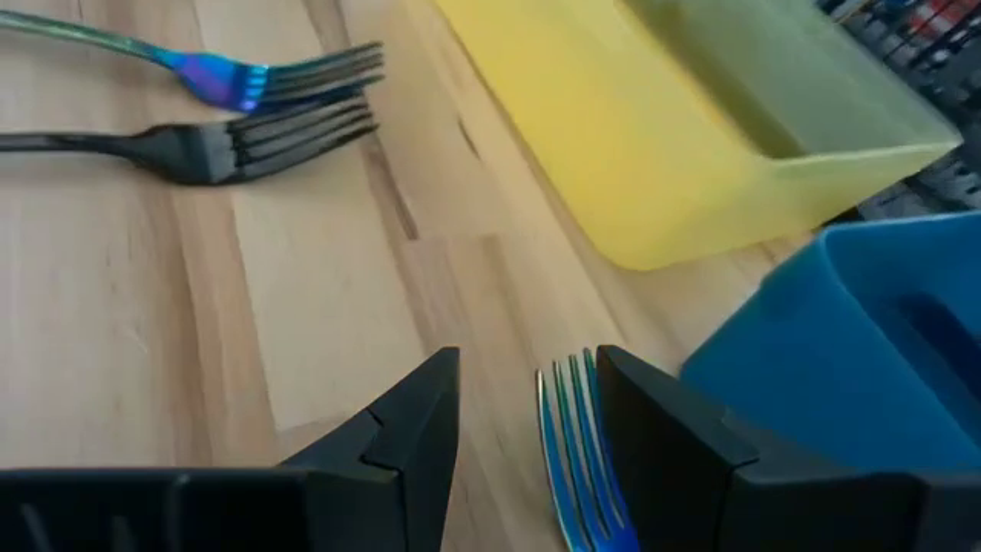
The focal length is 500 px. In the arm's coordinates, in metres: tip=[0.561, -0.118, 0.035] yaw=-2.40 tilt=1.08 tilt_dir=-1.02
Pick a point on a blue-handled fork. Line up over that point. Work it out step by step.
Blue-handled fork: pixel (570, 445)
Spot straight below the gripper: (482, 422)
Offset right in the picture ≈ 0.024 m
Offset up in the picture ≈ -0.005 m
Picture right, in the arm's axes = (cos(yaw), sin(yaw)) = (cos(-2.40), sin(-2.40)) = (-0.737, -0.675)
Picture up, in the arm's axes = (-sin(yaw), cos(yaw)) = (0.675, -0.737)
Move = offset right · picture right + offset up · picture up = 0.024 · (-0.737, -0.675) + (-0.005) · (0.675, -0.737) = (-0.021, -0.013) m
New position = tip + move = (0.561, -0.118) + (-0.021, -0.013) = (0.540, -0.131) m
Distance to move = √((-0.021)² + (-0.013)²) = 0.025 m
Lined up to begin with (within 0.02 m)? 0.025 ≥ 0.02, so no
